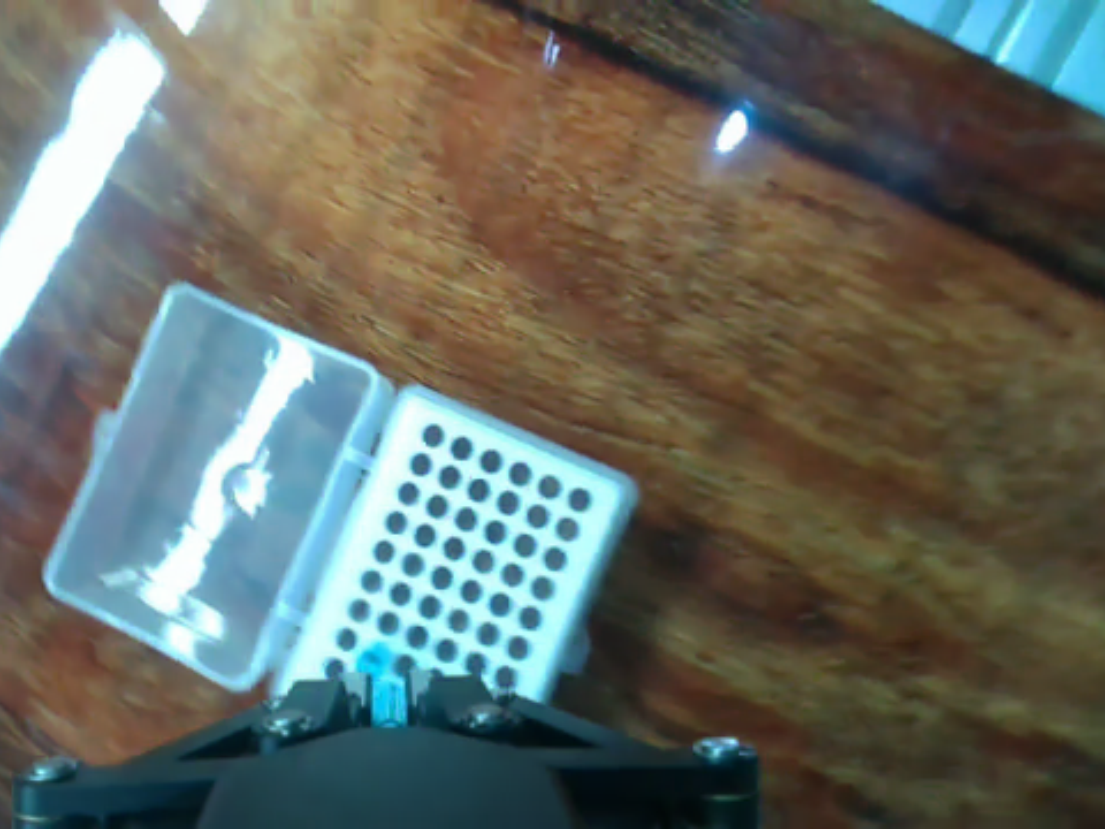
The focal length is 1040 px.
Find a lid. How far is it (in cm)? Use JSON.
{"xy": [238, 445], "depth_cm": 40.7}
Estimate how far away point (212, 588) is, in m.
0.405
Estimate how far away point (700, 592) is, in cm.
38.6
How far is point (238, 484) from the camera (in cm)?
40.6
